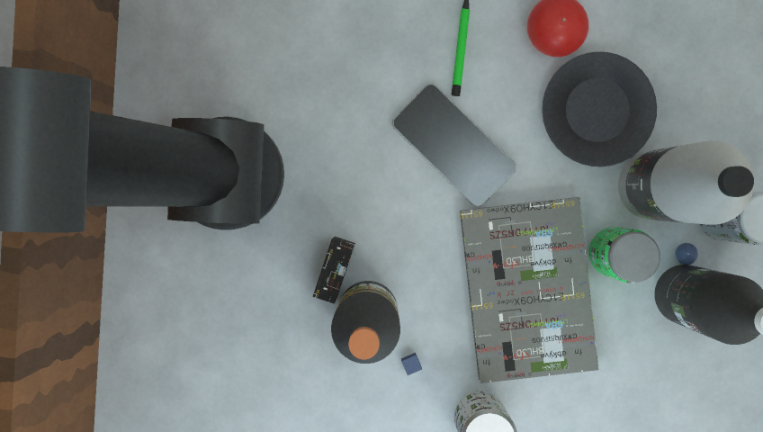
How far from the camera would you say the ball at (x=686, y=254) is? 1.26 meters
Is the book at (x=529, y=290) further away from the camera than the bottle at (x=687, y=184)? Yes
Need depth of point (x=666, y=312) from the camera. 1.26 meters
